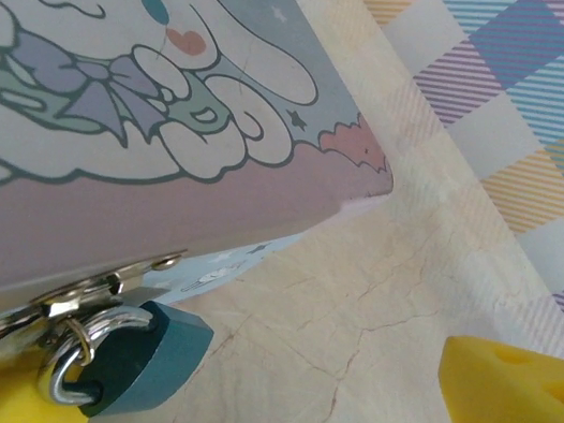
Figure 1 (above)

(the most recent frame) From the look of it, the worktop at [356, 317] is 20.7 centimeters from the camera.
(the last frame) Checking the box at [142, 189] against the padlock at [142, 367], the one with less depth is the box.
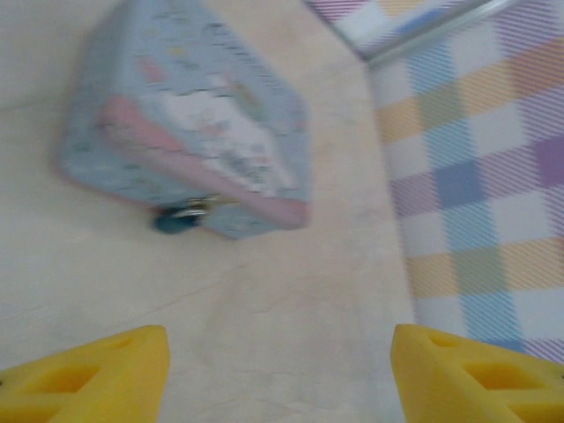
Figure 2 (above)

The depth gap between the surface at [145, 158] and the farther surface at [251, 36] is 24.5 centimeters.
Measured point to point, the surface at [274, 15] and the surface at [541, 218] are 58.1 centimeters apart.
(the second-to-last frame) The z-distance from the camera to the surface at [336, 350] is 18.5 centimeters.
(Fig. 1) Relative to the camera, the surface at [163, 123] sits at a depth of 6.3 centimeters.
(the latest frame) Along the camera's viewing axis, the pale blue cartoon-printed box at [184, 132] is 19.8 centimeters out.
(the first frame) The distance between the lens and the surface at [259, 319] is 16.1 centimeters.
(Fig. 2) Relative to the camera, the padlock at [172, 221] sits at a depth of 24.5 centimeters.
